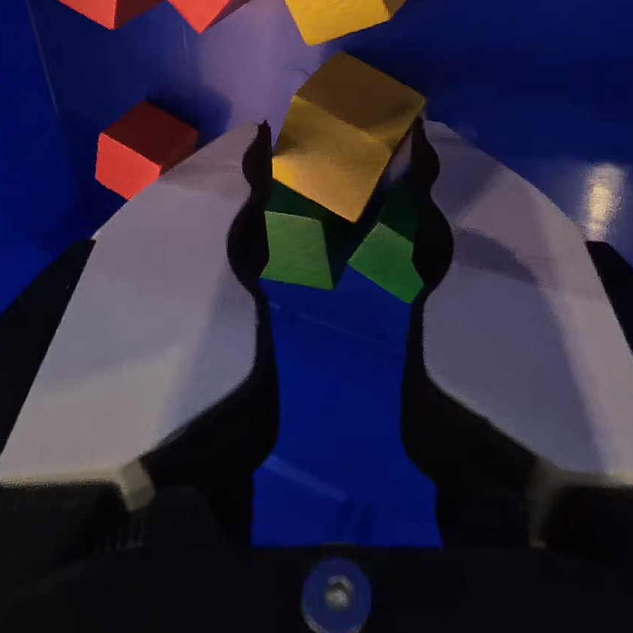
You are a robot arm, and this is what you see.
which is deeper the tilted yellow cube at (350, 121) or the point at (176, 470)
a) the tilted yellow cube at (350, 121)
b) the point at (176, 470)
a
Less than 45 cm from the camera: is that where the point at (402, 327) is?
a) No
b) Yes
b
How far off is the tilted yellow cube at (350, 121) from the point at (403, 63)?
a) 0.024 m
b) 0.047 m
a
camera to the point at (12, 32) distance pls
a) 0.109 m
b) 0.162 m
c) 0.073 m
b
